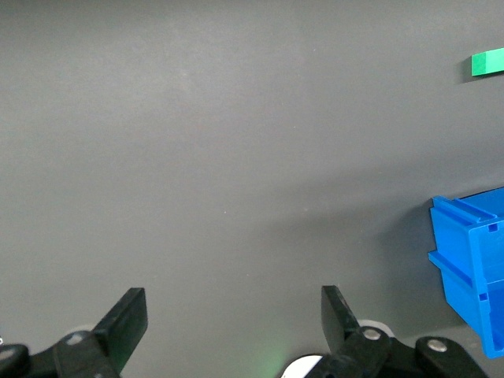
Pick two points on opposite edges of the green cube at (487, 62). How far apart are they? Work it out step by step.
Physical size ≈ 3.5 cm
Edge pixels: (486, 51), (489, 72)
Size in the image = √((489 − 486)² + (72 − 51)²) = 21 px
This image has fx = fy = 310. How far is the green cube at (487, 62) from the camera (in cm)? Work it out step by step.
Distance from the camera = focal length × physical size ÷ size in the image = 310 × 3.5 ÷ 21 = 51.7 cm
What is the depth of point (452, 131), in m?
0.559
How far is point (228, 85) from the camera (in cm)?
54.5
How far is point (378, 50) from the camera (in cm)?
52.9
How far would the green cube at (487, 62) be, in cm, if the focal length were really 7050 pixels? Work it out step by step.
Distance from the camera = focal length × physical size ÷ size in the image = 7050 × 3.5 ÷ 21 = 1175.0 cm
